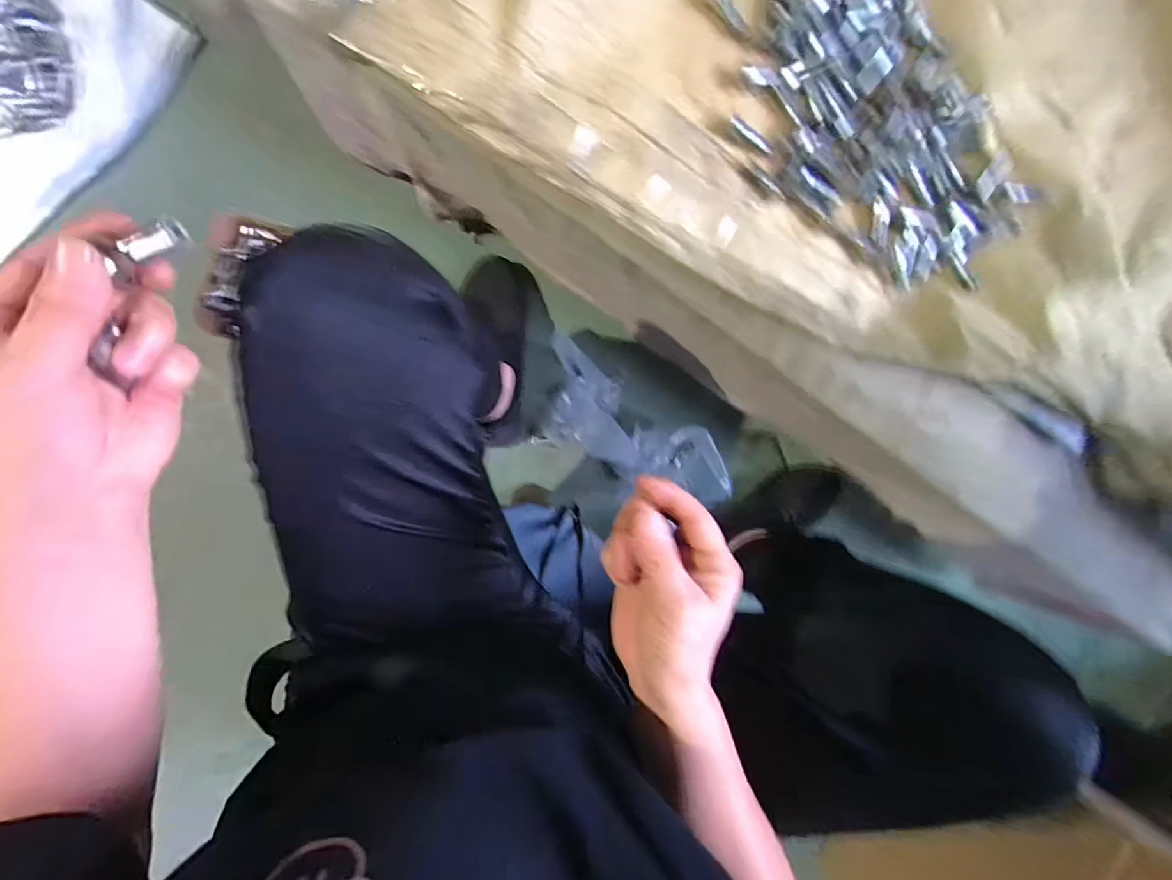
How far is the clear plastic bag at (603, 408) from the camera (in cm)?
63.9
